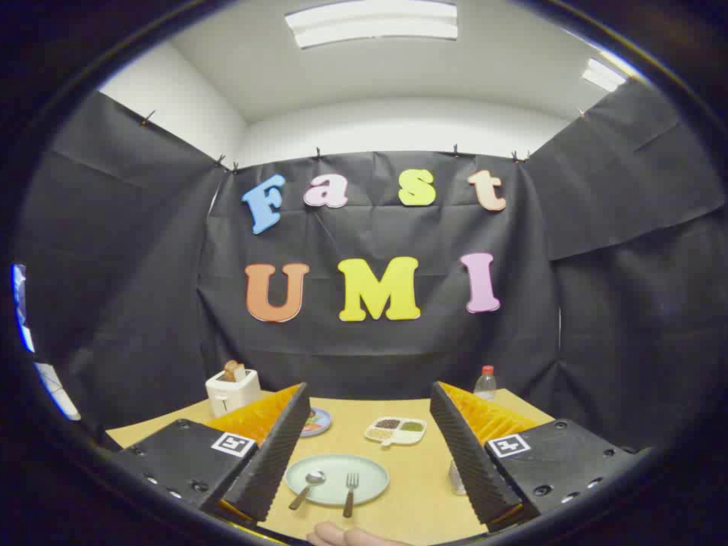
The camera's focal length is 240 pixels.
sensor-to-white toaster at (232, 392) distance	503 mm
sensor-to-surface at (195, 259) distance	1029 mm
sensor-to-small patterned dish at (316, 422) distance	600 mm
